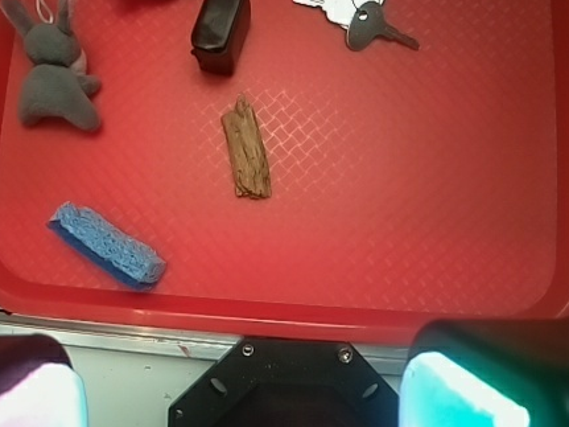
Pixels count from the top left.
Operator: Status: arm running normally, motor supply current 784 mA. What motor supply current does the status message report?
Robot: 784 mA
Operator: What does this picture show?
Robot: A gripper's view of a tray holding a plush rabbit, a piece of wood, a spongy strip, a dark block and some keys.
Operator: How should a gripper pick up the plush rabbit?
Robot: Grip it gently around its soft body, and avoid tugging on the ears or the loop.
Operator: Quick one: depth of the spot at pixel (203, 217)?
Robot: Approximately 323 mm.
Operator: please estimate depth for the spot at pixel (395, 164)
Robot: Approximately 337 mm.
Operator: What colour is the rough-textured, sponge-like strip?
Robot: Blue
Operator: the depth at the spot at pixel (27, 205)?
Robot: Approximately 309 mm.
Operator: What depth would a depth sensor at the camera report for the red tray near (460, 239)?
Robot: Approximately 338 mm.
